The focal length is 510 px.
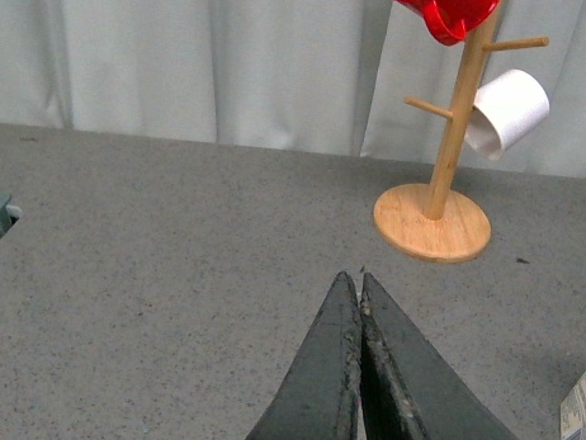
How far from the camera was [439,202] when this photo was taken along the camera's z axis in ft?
1.795

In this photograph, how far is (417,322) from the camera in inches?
18.00

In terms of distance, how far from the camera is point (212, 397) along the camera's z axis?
15.24 inches

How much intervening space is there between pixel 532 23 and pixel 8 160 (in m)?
0.645

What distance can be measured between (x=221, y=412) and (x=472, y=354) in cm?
21.4

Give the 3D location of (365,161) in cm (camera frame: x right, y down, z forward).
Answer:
(9.8, -7.8, 67.4)

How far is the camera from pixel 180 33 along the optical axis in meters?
0.604

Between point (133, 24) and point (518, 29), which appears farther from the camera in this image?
point (133, 24)

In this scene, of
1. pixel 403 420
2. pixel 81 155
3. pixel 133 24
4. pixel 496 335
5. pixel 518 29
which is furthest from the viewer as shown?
pixel 81 155

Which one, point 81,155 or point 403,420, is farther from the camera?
point 81,155

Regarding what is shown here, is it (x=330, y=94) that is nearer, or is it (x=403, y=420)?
(x=403, y=420)

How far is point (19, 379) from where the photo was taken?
0.392m

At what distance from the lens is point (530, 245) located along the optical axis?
55.3cm

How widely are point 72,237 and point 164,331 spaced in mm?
166

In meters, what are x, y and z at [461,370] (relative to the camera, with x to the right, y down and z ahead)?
(0.139, 0.124, 0.419)

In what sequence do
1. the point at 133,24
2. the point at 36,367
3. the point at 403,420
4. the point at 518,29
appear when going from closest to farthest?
the point at 403,420 → the point at 36,367 → the point at 518,29 → the point at 133,24

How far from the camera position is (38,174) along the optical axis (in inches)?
24.02

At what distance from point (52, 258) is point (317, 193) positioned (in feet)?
0.967

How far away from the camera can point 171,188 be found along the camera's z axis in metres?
0.602

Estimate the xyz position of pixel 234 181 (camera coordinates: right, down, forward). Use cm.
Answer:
(-7.2, -4.7, 61.9)

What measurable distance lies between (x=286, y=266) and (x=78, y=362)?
0.202 metres

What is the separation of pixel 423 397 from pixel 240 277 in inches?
16.89

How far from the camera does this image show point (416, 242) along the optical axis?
52.9cm
